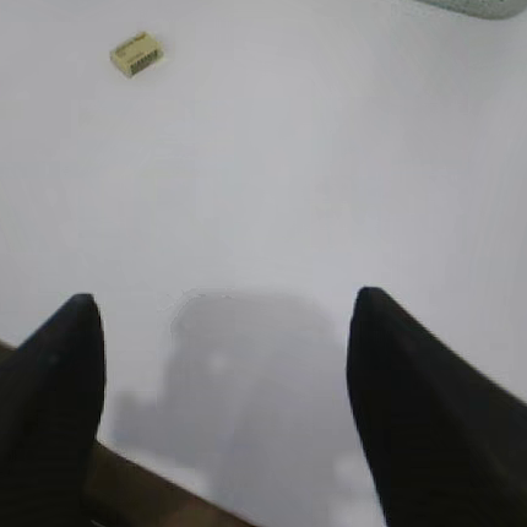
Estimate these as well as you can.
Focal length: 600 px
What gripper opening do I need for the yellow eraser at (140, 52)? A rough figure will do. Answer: 2 centimeters
